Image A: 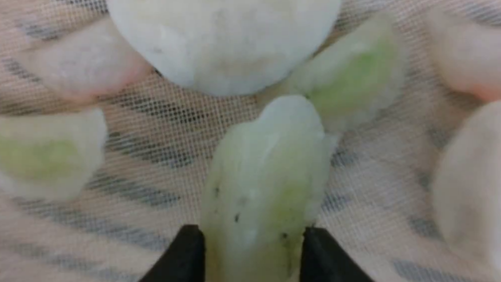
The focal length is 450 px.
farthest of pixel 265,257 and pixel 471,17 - Pixel 471,17.
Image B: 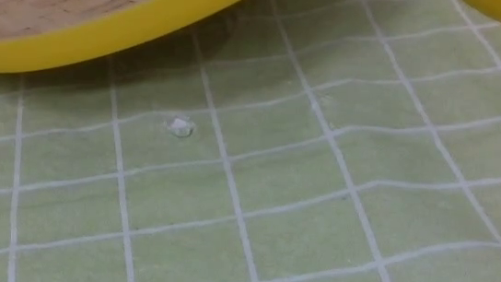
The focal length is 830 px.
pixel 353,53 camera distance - 44.0 centimeters.
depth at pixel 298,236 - 33.5 centimeters.
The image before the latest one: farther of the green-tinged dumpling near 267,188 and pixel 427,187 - Pixel 427,187.
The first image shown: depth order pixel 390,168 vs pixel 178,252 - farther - Pixel 390,168.
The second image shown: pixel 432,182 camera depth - 35.7 centimeters.
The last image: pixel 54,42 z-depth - 37.2 centimeters.
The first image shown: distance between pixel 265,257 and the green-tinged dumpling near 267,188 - 1.7 centimeters.
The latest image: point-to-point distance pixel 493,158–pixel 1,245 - 21.3 centimeters.
